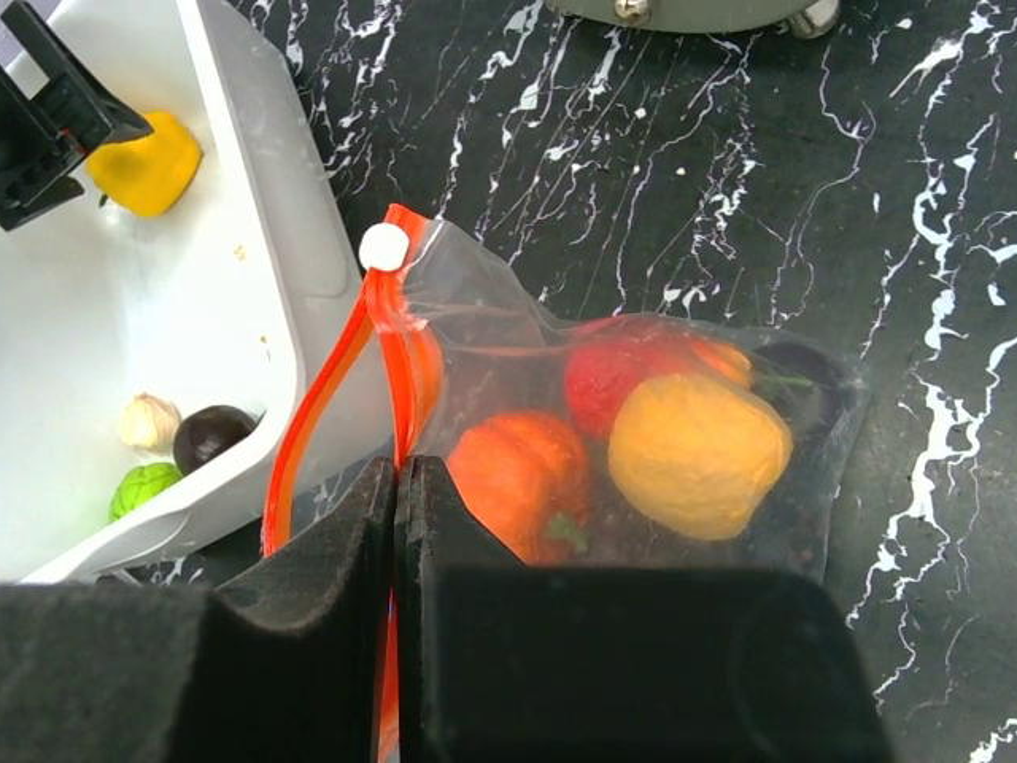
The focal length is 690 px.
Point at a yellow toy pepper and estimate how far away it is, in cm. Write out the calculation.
Location: (143, 167)
Edges: (112, 199), (184, 127)
Apparent size = √((184 - 112)² + (199 - 127)²) = 102 px
True size ≈ 9.2 cm
Distance from the camera = focal length · true size / apparent size = 690 · 9.2 / 102 = 62.2 cm
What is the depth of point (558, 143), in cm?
44.2
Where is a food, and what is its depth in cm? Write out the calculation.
Location: (220, 425)
Edges: (173, 454), (242, 412)
Apparent size = √((242 - 173)² + (454 - 412)²) = 81 px
True size ≈ 5.8 cm
Distance from the camera = focal length · true size / apparent size = 690 · 5.8 / 81 = 49.4 cm
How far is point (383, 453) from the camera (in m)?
0.47
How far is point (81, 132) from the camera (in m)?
0.47
